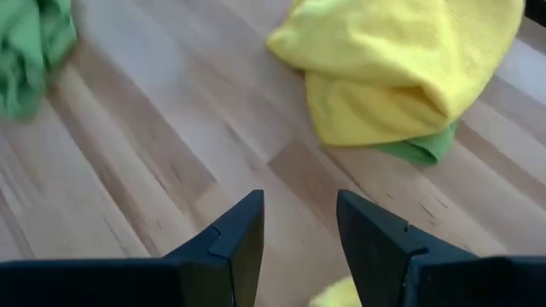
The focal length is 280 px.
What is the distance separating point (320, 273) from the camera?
0.741 ft

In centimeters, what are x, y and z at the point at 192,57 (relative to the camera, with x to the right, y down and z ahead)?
(-9.4, -10.6, 30.1)

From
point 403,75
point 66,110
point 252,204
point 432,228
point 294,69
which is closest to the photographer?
point 252,204

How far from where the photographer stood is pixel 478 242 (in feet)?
0.711

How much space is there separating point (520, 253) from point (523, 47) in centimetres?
18.6

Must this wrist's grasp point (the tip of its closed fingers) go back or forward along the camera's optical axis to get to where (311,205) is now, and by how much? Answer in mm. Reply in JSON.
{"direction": "forward", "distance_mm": 132}

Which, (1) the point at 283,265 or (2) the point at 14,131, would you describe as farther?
(2) the point at 14,131

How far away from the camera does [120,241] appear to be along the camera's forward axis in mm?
254

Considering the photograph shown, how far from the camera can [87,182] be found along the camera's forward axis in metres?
0.276

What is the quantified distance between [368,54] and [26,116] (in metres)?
0.367

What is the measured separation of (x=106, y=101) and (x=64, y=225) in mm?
133

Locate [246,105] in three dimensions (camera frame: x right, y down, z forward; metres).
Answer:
(-0.032, -0.049, 0.276)

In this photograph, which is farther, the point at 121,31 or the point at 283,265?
the point at 121,31

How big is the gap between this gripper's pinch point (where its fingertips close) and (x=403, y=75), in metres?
0.125

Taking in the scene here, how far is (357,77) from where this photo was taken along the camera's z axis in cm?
20.5

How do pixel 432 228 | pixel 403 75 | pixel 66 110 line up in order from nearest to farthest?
pixel 403 75 < pixel 432 228 < pixel 66 110

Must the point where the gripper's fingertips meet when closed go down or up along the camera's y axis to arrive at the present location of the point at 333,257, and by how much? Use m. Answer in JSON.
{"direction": "down", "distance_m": 0.067}

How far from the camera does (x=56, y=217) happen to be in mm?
270

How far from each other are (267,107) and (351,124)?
8.5 centimetres

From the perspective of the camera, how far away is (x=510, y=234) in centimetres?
21.5

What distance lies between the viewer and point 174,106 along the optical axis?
28.7 cm

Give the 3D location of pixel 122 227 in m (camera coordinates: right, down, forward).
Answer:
(-0.147, 0.069, 0.258)

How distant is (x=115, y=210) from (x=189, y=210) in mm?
76

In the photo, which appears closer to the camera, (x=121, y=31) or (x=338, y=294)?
(x=338, y=294)

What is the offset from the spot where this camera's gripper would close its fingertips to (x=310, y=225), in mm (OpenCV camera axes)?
(17, 43, 128)

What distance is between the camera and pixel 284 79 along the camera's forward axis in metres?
0.278

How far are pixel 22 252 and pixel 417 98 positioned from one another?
14.78 inches
